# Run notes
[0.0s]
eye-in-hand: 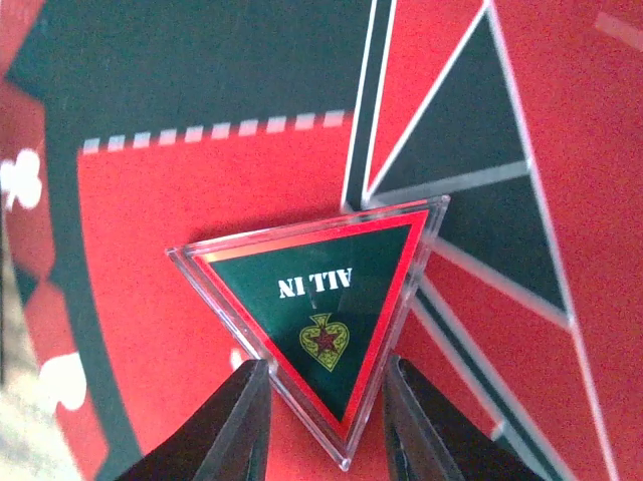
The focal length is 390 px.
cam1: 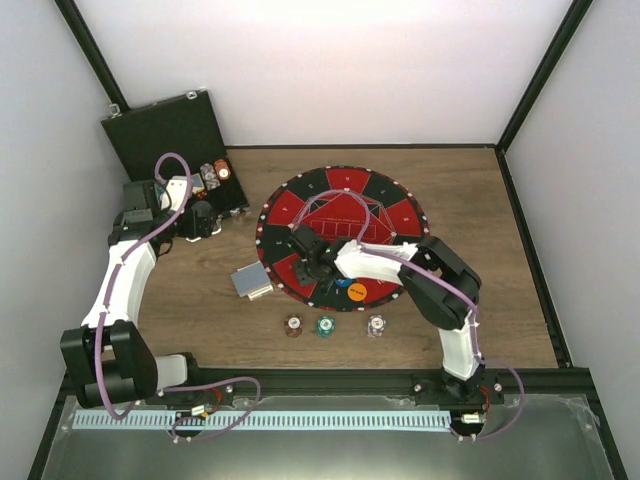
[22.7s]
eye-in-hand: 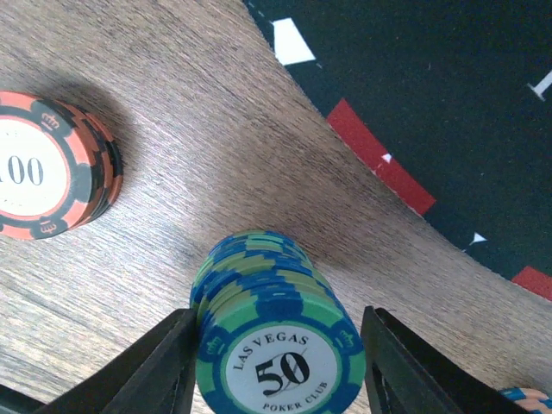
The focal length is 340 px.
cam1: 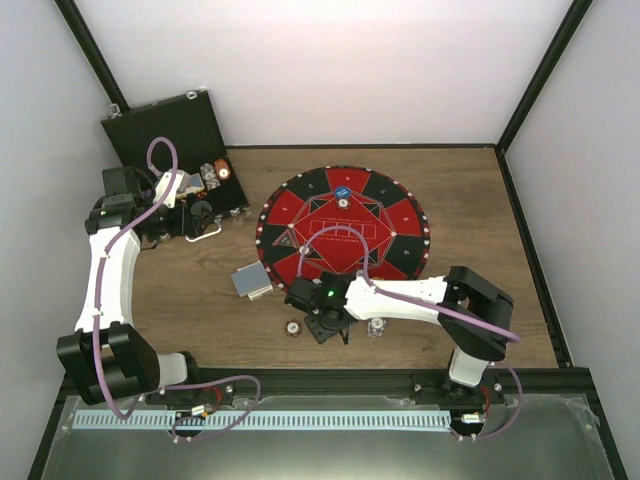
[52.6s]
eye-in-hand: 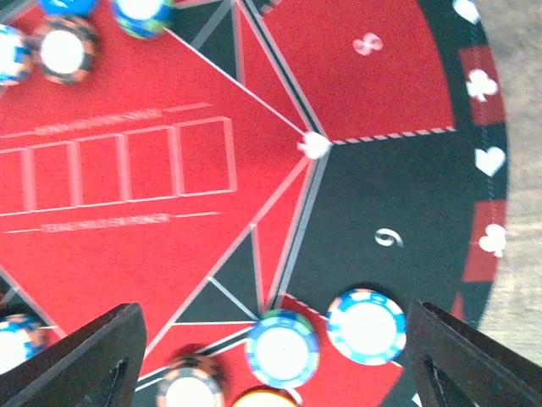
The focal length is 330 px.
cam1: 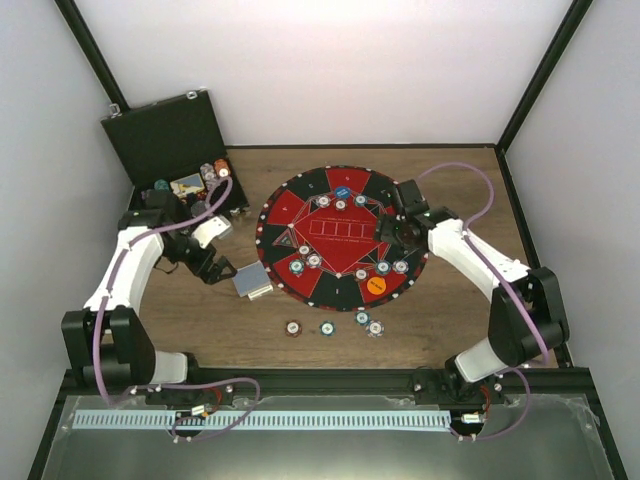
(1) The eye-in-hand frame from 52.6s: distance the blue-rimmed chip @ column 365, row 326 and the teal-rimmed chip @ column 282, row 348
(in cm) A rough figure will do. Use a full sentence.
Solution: The actual distance between the blue-rimmed chip @ column 365, row 326 and the teal-rimmed chip @ column 282, row 348 is close to 5 cm.
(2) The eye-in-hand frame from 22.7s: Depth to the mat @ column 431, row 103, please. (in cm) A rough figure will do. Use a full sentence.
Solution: The mat @ column 431, row 103 has a depth from the camera of 10 cm.
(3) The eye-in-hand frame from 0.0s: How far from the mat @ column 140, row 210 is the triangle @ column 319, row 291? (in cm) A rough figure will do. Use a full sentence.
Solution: Between the triangle @ column 319, row 291 and the mat @ column 140, row 210, the distance is 5 cm.
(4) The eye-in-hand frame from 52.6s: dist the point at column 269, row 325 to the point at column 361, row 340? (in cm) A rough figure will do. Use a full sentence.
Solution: The actual distance between the point at column 269, row 325 and the point at column 361, row 340 is close to 5 cm.
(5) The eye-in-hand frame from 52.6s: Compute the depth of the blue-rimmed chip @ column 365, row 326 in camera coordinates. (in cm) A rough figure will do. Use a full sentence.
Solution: The depth of the blue-rimmed chip @ column 365, row 326 is 18 cm.
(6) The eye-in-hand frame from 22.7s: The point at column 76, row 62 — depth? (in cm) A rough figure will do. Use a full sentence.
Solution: The distance between the lens and the point at column 76, row 62 is 10 cm.
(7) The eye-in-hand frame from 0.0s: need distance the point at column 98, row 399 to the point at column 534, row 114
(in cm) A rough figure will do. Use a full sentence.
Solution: The segment joining the point at column 98, row 399 and the point at column 534, row 114 has a length of 14 cm.
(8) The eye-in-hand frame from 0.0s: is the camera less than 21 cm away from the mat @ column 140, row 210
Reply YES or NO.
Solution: YES
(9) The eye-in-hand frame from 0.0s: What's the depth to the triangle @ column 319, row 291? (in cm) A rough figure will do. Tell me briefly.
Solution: The triangle @ column 319, row 291 sits 10 cm from the camera.
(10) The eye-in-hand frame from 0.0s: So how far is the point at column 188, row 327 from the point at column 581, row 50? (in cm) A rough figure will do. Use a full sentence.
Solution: The point at column 581, row 50 lies at a distance from the point at column 188, row 327 of about 12 cm.
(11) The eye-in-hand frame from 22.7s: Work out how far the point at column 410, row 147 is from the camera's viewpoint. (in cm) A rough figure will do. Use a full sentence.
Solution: From the lens, the point at column 410, row 147 is about 10 cm away.
